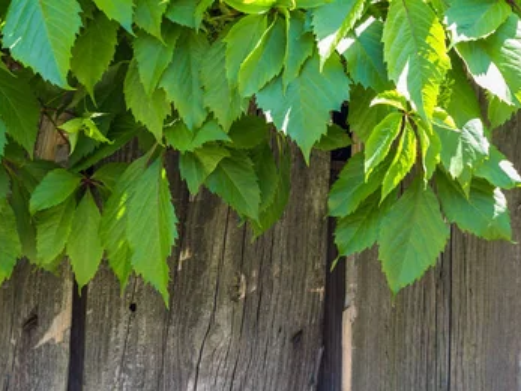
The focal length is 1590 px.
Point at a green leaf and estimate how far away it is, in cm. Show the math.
Pixel: (149, 220)
Opposite edges: (141, 157), (167, 304)
Size in the image = sqrt((167 - 141)^2 + (304 - 157)^2) = 149 px
Real size: about 10.5 cm
Depth = focal length * real size / size in the image = 1590 * 10.5 / 149 = 112.0 cm
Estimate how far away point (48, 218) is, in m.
1.191
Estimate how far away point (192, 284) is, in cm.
130.0
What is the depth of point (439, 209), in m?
1.136
